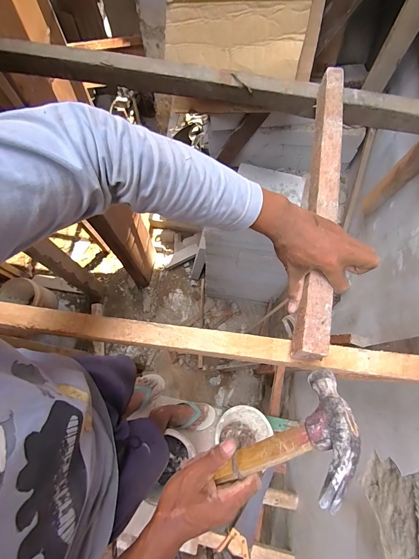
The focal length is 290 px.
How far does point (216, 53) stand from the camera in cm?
84.2

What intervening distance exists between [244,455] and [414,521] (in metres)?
0.549

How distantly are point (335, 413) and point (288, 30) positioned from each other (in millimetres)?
884

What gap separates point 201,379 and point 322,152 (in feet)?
7.459

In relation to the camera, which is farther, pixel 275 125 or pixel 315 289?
pixel 275 125

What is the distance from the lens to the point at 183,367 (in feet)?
8.133

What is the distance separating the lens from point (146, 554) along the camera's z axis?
1.041 ft

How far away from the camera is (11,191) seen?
0.686ft

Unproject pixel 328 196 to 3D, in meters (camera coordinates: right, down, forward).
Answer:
(0.188, -0.131, 0.453)

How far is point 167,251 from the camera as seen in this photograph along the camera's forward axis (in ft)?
9.034

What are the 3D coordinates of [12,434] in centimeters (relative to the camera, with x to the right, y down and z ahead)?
(-15.5, 12.2, 22.6)

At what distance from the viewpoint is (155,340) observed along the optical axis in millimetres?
432

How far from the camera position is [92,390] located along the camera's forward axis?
50.2 centimetres

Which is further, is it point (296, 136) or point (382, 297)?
point (296, 136)

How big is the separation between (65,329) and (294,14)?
0.881 m

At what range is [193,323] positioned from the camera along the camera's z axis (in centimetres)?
267.3

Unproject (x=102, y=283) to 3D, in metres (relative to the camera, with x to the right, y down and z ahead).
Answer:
(-0.999, 0.042, 2.680)

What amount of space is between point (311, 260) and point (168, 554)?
15.34 inches

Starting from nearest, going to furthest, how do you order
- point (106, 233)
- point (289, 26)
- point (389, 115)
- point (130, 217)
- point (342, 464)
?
1. point (342, 464)
2. point (389, 115)
3. point (289, 26)
4. point (130, 217)
5. point (106, 233)

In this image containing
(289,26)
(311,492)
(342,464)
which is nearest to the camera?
(342,464)

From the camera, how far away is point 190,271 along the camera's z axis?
8.844 feet

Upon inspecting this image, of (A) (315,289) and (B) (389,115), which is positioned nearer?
(A) (315,289)

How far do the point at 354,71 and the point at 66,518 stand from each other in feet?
4.838
